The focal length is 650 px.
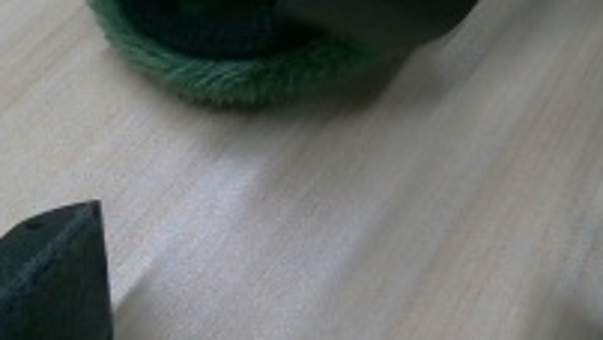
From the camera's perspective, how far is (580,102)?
4.87 inches

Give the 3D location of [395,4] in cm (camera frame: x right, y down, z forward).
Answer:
(1.1, -2.0, 8.0)

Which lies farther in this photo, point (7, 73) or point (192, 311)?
point (7, 73)

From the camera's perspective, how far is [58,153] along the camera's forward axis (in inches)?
4.66

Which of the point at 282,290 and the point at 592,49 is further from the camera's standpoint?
the point at 592,49

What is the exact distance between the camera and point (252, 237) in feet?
0.360

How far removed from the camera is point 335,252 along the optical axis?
0.355 ft

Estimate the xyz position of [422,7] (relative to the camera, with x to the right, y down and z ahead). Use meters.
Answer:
(0.015, -0.020, 0.081)

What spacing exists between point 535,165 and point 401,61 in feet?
0.108

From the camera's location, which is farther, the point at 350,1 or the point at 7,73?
the point at 7,73

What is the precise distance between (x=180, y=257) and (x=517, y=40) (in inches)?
3.14

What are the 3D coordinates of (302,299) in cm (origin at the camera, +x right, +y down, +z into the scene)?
(0.0, 2.1, 10.4)

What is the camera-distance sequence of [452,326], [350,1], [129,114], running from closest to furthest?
[350,1] → [452,326] → [129,114]

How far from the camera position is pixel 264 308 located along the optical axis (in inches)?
4.06

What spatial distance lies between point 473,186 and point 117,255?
0.063 metres

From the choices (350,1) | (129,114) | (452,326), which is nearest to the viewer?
(350,1)

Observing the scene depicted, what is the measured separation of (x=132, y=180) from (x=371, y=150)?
0.142 feet

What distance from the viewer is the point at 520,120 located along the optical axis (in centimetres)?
12.2

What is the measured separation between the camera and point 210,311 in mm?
103

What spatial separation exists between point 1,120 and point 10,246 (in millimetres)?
56

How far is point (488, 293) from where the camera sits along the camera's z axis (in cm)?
10.4

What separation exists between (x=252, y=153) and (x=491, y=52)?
0.172 feet

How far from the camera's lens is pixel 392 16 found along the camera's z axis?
8.2 cm
